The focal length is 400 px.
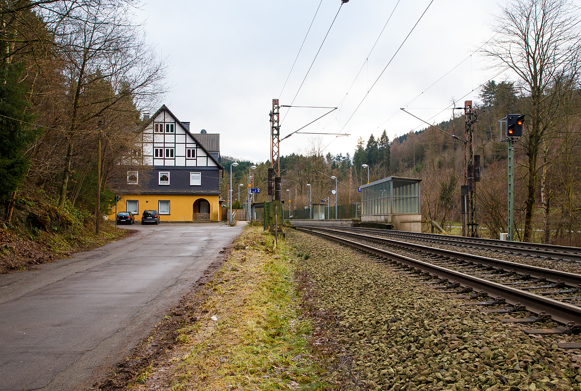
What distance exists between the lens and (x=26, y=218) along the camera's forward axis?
579 inches

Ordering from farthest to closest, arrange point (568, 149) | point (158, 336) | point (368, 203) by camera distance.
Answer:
point (368, 203) > point (568, 149) > point (158, 336)

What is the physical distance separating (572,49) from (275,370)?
23.8m

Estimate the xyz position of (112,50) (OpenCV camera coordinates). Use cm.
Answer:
(-657, -535, 1478)

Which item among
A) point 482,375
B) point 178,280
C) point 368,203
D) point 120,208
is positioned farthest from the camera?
point 120,208

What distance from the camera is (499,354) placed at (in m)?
3.92

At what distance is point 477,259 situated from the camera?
998 centimetres

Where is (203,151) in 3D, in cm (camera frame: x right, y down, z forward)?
(-1099, -557, 5062)

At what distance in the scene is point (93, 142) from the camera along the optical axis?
22562 millimetres

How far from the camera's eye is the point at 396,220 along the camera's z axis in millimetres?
31109

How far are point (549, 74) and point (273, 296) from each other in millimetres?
21919

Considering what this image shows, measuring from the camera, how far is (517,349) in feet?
13.0

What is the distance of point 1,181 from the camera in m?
12.4

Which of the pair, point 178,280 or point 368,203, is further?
point 368,203

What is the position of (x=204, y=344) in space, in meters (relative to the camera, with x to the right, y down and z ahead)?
(-1.13, 1.94, 5.21)

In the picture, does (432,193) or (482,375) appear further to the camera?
(432,193)

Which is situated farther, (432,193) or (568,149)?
(432,193)

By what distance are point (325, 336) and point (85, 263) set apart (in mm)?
9837

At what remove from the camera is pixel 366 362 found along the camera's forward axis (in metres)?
4.28

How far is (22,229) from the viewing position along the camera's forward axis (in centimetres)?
1422

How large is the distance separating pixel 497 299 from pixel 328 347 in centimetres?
289

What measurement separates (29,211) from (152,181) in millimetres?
35957

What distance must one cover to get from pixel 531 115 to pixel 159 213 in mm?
40443
